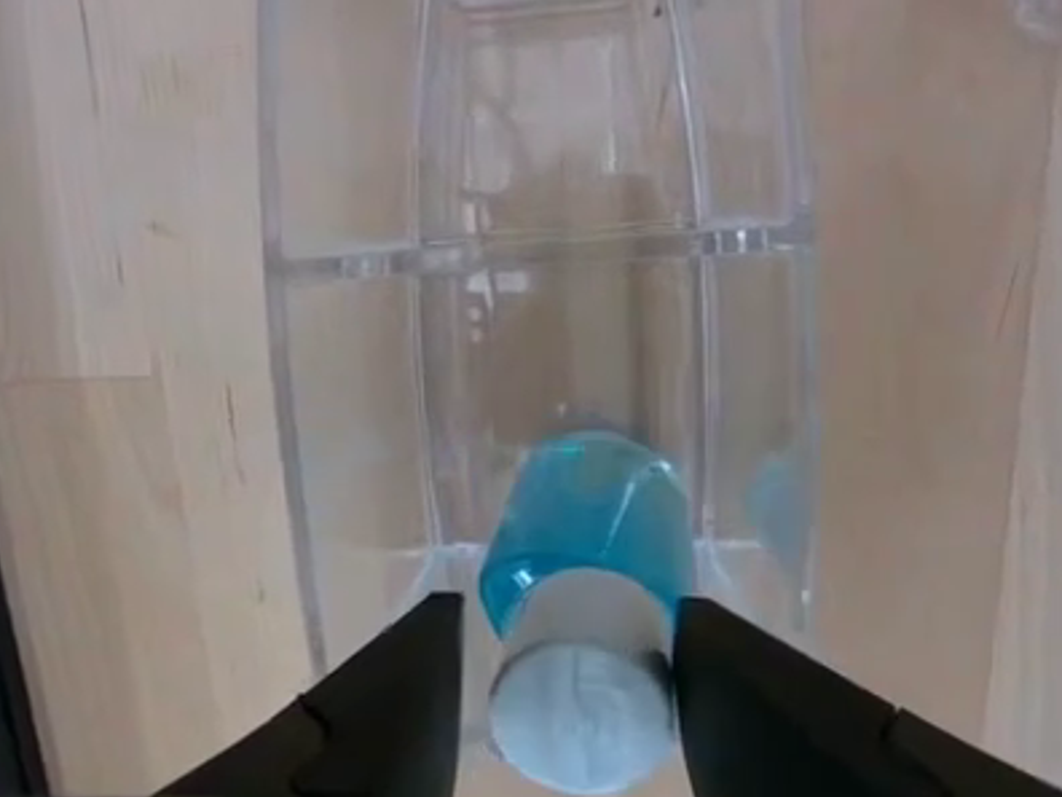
**Could you tell me the width of the white cap? Roughly is fine.**
19 mm

**the depth at the white cap? Roughly is fine.**
96 mm

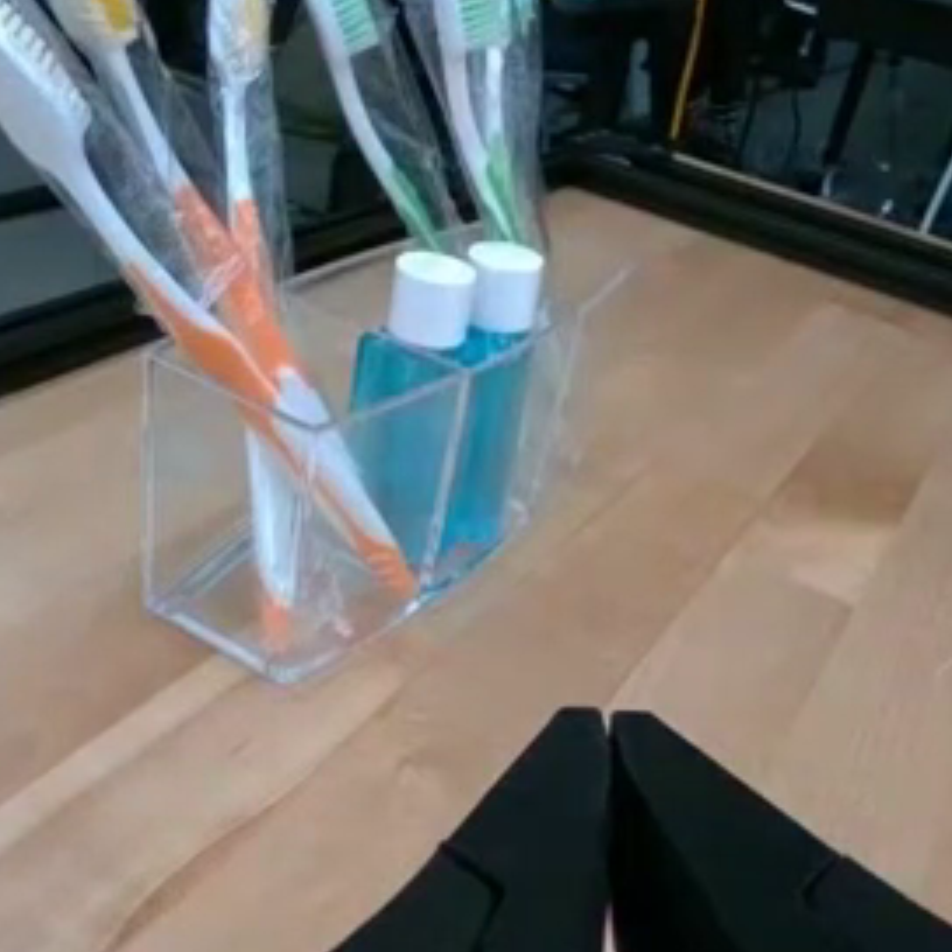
**the depth at the white cap @ (432, 288)? Roughly is fine.**
305 mm

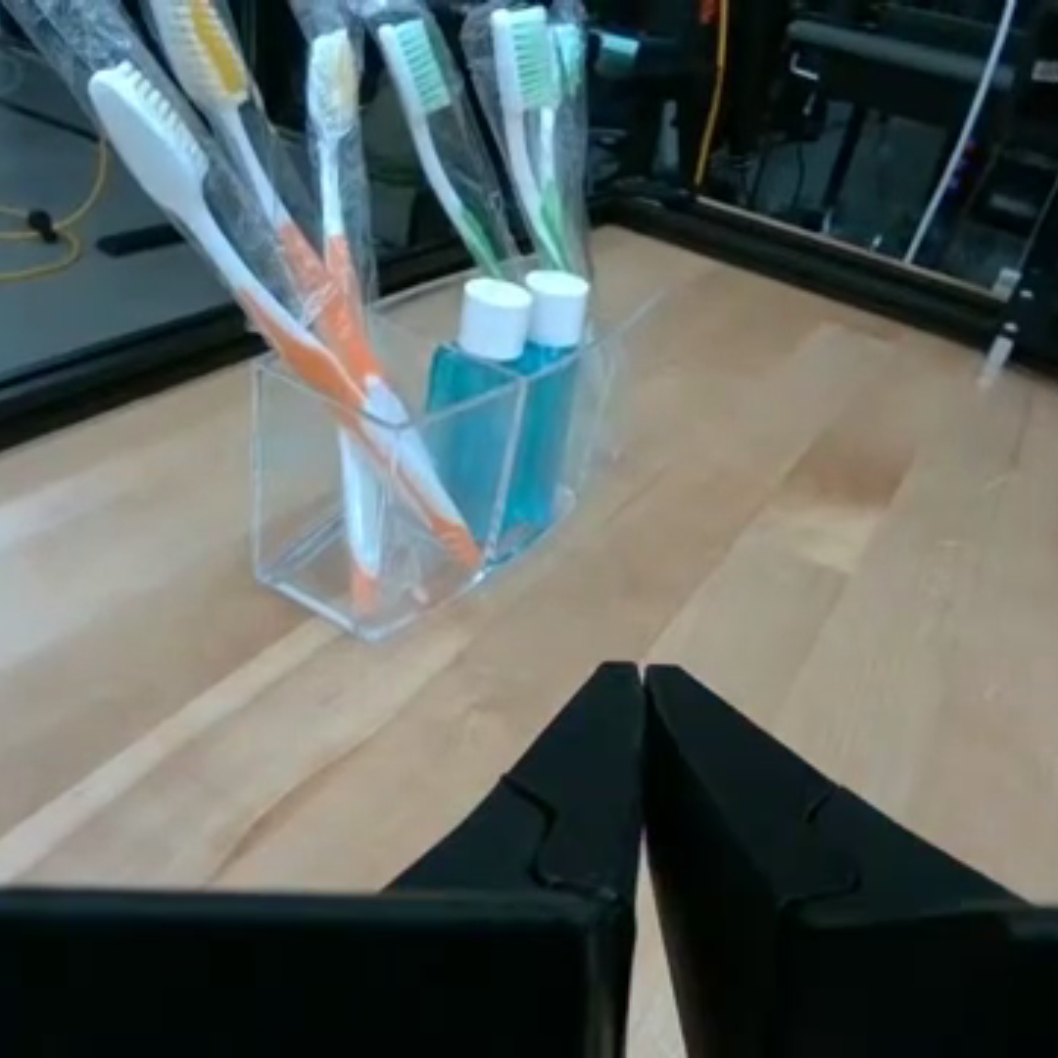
**the depth at the small blue bottle @ (468, 436)? Roughly is fine.**
307 mm

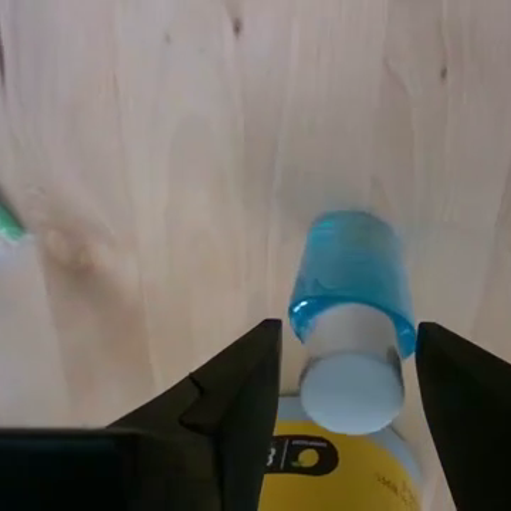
**the depth at the white cap? Roughly is fine.**
96 mm

